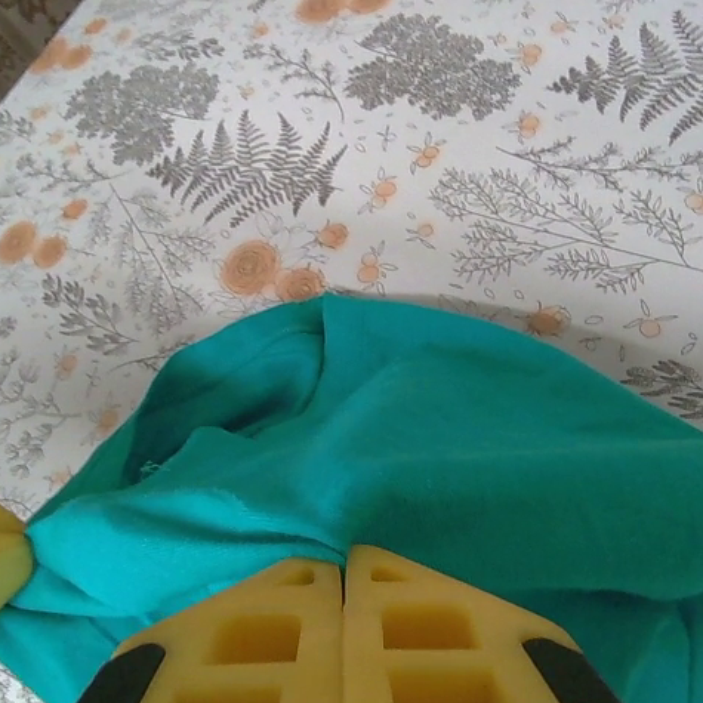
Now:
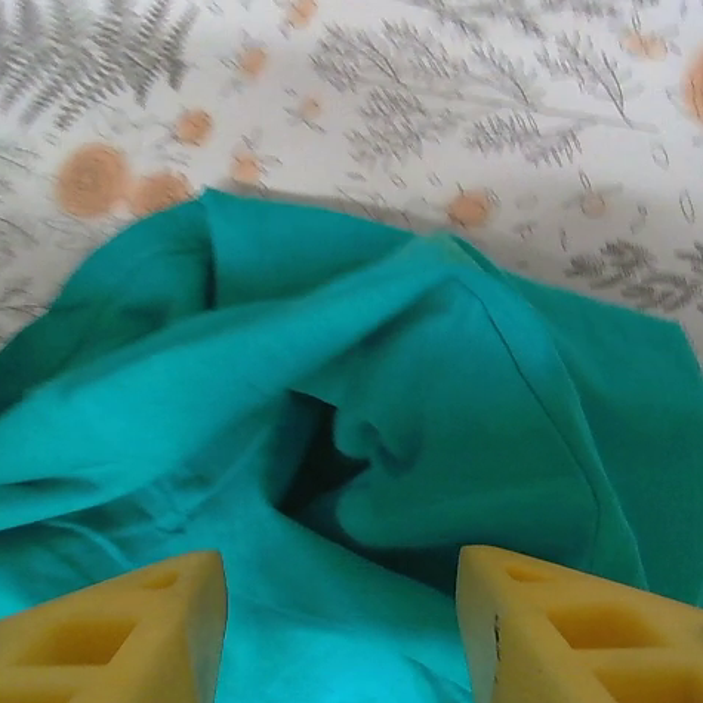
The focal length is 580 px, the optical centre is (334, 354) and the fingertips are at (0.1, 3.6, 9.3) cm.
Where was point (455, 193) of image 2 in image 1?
[534, 307]
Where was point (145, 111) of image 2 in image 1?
[298, 220]
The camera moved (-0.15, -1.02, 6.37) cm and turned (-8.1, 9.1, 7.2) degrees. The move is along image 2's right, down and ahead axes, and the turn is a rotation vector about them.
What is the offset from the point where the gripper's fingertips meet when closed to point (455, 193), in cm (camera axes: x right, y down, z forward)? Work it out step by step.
Same point in image 1: (534, 307)
Lens distortion: small
With the camera's turn undone = (534, 307) rotated by (8.1, -9.1, -7.2) degrees = (427, 208)
Parallax in x = 427 - 455 = -28 px
Pixels from centre = 427 - 334 = 93 px
Depth = (focal length * move right - pixels from centre * move ahead) / parallax = (580 * (-0.15) - 93 * 6.37) / (-28) = (-87 - 592.41) / (-28) = -679.41 / (-28) = 24.3 cm
Right of the camera = (x - centre x) * depth / focal length = (455 - 334) * 24.3 / 580 = 5.1 cm
Down from the camera = (y - centre y) * depth / focal length = (193 - 354) * 24.3 / 580 = -6.7 cm
From the fingertips = (right, down, depth) - fingertips = (5.1, -6.7, 24.3) - (0.1, 3.6, 9.3) = (5.0, -10.3, 15.0) cm
Is that point where the fingertips would close? no
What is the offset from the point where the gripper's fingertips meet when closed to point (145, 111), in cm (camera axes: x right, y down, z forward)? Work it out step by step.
Same point in image 1: (298, 220)
Lens distortion: small
With the camera's turn undone = (298, 220) rotated by (8.1, -9.1, -7.2) degrees = (177, 137)
Parallax in x = 177 - 145 = 32 px
Pixels from centre = 177 - 334 = -157 px
Depth = (focal length * move right - pixels from centre * move ahead) / parallax = (580 * (-0.15) - (-157) * 6.37) / 32 = (-87 - (-1000.09)) / 32 = 913.09 / 32 = 28.5 cm
Right of the camera: about -9.4 cm
Down from the camera: about -12.1 cm
From the fingertips = (right, down, depth) - fingertips = (-9.4, -12.1, 28.5) - (0.1, 3.6, 9.3) = (-9.5, -15.7, 19.2) cm
Is that point where the fingertips would close? no
